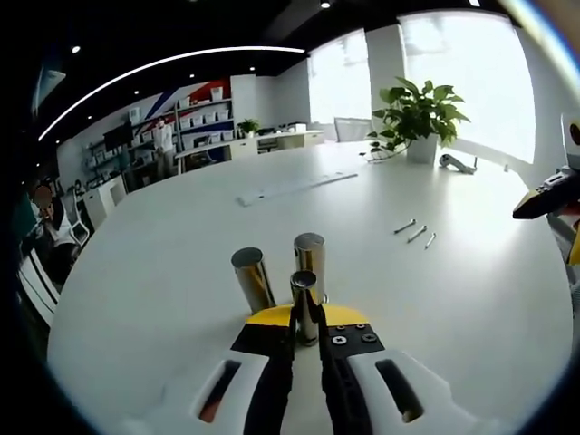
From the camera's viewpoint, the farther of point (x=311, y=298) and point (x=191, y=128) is point (x=191, y=128).
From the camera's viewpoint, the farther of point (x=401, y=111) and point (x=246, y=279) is point (x=401, y=111).
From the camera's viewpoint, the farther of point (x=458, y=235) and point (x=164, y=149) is point (x=164, y=149).
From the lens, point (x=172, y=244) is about 23.8 cm away.
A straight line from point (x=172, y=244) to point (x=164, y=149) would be 417.5 cm long.
